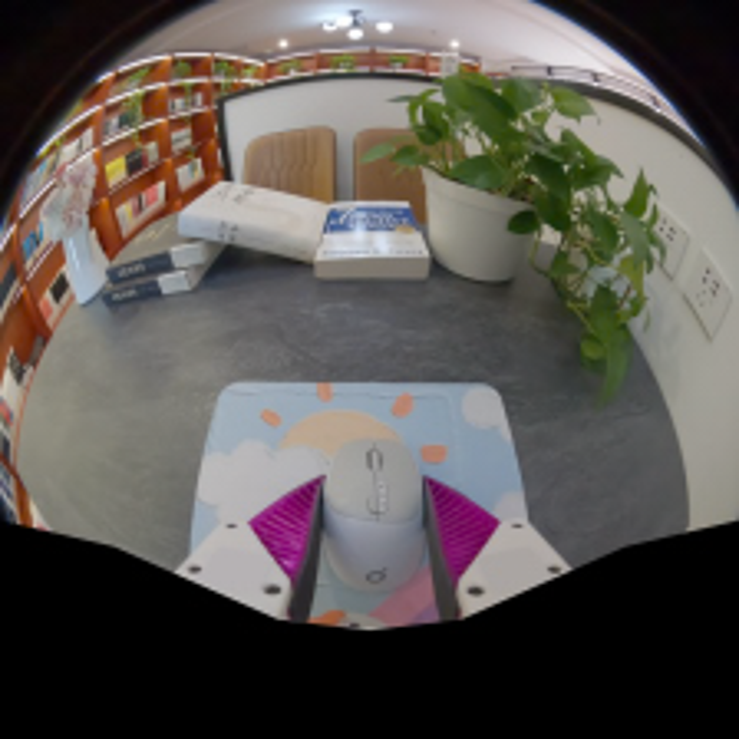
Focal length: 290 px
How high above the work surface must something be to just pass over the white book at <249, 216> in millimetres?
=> 106 mm
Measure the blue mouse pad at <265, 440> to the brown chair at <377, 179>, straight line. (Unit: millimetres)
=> 863 mm
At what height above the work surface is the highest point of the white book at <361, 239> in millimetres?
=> 34 mm
